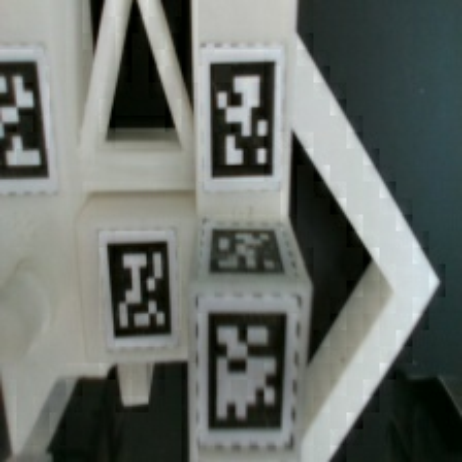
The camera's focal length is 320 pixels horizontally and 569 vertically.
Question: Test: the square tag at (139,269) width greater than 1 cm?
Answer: yes

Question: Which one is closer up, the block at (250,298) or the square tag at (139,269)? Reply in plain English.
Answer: The block, by the look of it.

